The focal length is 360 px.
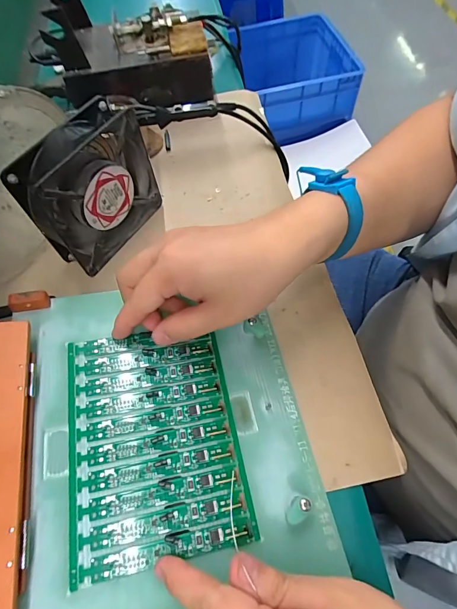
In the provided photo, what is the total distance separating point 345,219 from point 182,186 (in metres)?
0.217

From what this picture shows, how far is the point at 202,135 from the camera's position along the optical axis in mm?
457

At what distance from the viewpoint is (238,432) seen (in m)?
0.281

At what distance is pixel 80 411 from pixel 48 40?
413 millimetres

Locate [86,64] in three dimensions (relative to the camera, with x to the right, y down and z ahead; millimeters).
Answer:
(-168, -284, 426)

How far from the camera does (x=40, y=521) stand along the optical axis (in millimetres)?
235

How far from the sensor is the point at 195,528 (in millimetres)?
243

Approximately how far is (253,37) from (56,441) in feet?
5.111

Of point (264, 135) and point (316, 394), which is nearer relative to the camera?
point (316, 394)

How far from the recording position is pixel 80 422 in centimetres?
26.9

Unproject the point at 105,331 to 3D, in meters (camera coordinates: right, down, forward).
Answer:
(-0.104, 0.023, 0.307)

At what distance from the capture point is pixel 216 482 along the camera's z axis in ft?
0.846

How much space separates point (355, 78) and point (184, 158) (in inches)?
38.26

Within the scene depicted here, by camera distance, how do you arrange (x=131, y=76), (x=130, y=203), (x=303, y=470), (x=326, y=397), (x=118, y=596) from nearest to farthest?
(x=118, y=596)
(x=303, y=470)
(x=326, y=397)
(x=130, y=203)
(x=131, y=76)

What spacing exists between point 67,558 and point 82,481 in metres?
0.043

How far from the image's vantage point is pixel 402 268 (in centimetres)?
50.2

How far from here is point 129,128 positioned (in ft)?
1.067

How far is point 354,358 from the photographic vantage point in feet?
1.068

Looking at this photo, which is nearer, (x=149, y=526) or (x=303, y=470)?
(x=149, y=526)

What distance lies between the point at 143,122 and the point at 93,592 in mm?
426

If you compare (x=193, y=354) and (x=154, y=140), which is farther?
(x=154, y=140)

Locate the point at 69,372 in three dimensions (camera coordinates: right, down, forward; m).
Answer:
(-0.126, 0.054, 0.287)

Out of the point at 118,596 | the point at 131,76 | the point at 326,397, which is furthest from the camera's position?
the point at 131,76
